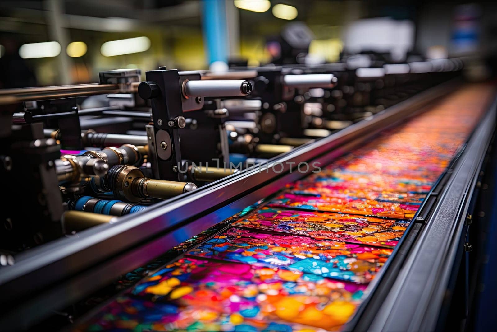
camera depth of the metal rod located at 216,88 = 97.5cm
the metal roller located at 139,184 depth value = 93.9cm
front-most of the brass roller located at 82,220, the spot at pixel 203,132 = the brass roller located at 82,220
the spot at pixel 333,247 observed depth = 86.6cm
